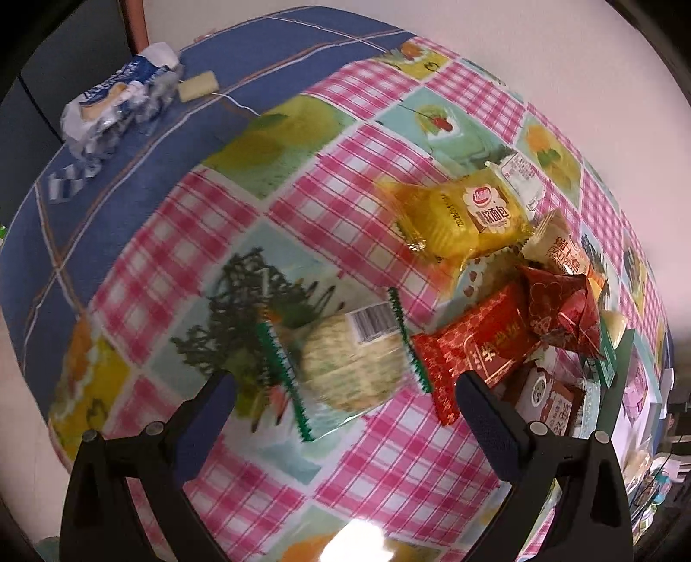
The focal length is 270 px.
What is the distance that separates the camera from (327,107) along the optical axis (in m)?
0.182

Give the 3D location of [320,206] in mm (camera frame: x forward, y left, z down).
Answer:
(160, 15, -57)

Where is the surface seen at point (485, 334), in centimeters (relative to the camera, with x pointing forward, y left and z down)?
(14.7, -8.7, 2.3)

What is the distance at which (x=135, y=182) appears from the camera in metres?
0.144

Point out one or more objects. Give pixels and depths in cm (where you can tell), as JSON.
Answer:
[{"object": "red packet", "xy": [475, 350], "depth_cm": 14.3}, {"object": "yellow bread packet", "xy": [467, 216], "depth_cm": 12.3}, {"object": "crumpled blue-and-white wrapper", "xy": [117, 104]}]

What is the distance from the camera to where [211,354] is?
130 mm

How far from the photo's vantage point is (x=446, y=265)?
16.5cm

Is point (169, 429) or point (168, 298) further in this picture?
point (168, 298)

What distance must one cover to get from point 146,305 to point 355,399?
131mm

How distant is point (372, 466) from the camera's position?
0.130 m

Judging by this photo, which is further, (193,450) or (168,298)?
(168,298)

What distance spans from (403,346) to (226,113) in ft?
0.735

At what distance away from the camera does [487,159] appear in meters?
0.201

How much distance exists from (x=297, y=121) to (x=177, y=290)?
6.01 inches

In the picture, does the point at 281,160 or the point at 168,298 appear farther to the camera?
the point at 281,160

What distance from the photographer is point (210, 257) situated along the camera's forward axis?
0.461 ft

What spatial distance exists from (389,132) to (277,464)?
0.814 ft

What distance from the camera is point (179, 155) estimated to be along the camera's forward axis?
15.4 cm
